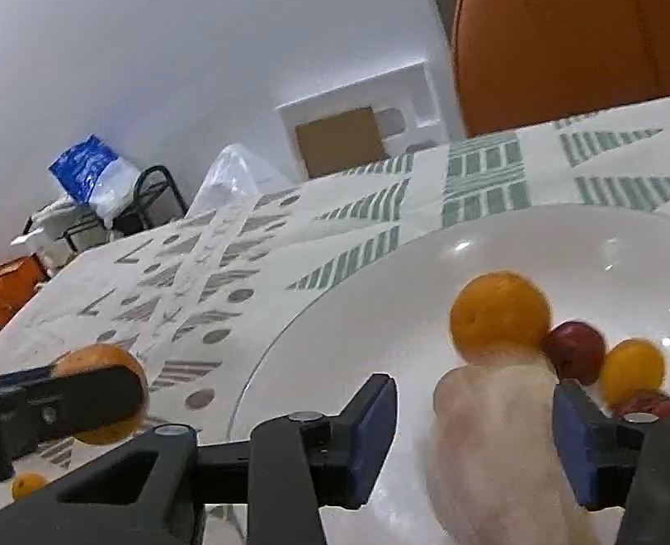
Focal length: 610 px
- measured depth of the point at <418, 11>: 1.569 m
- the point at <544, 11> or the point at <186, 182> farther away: The point at <186, 182>
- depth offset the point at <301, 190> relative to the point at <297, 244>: 0.107 m
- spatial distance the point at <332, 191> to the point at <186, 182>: 1.647 m
